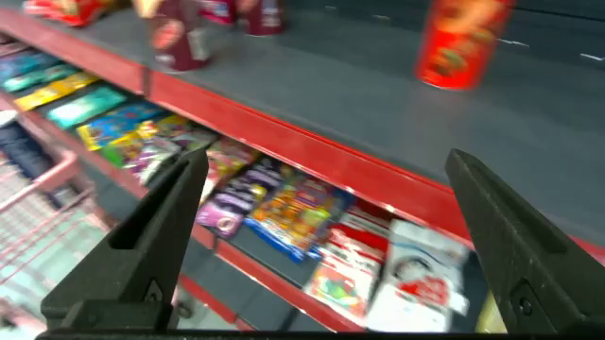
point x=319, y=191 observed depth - 746 millimetres
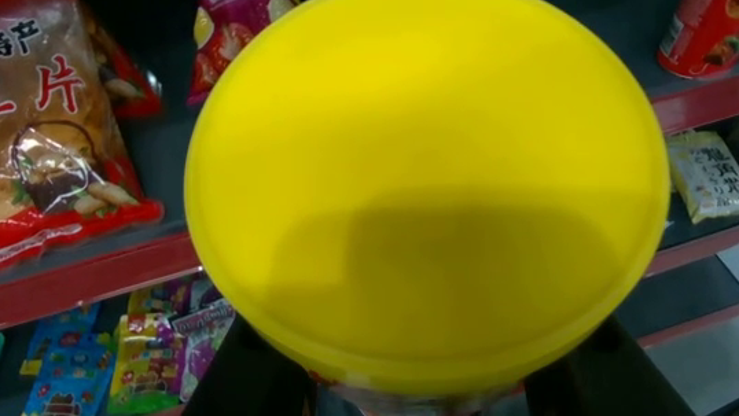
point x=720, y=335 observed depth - 1155 millimetres
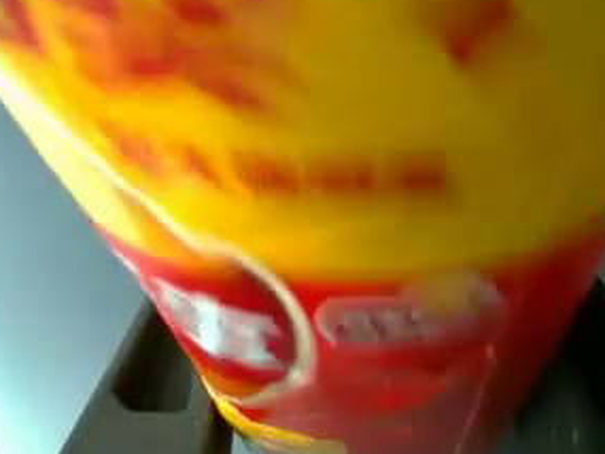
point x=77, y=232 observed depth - 238 millimetres
